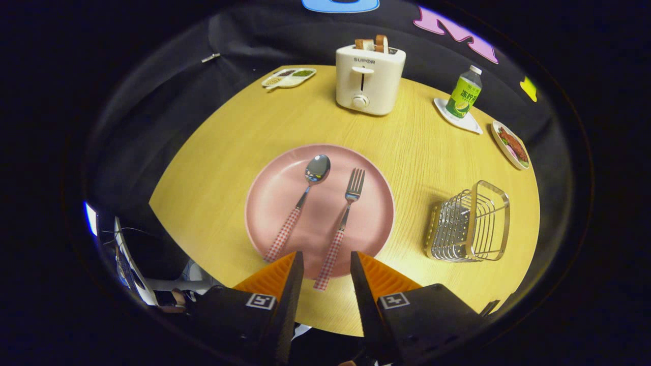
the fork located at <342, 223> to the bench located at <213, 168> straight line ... 11.3 inches
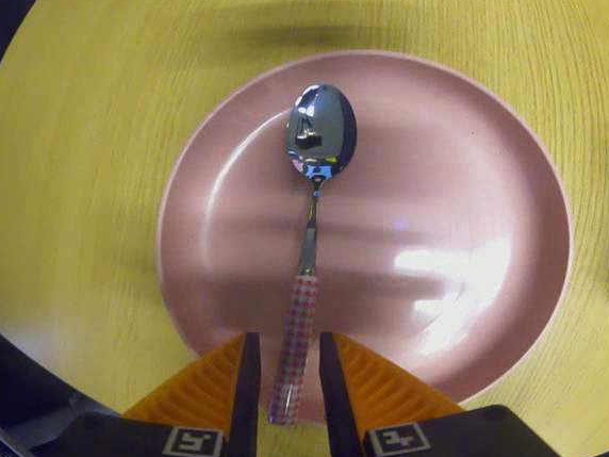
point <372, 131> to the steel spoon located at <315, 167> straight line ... 1.5 inches
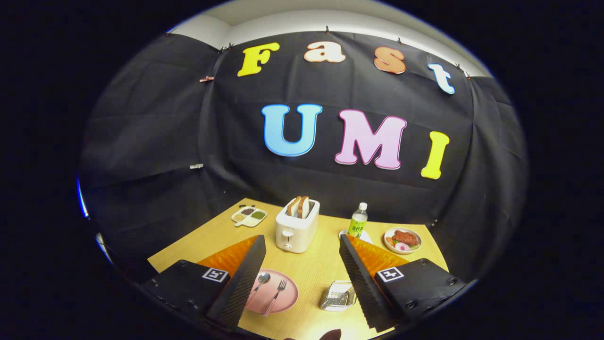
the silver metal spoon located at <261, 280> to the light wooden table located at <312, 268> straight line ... 7.2 inches
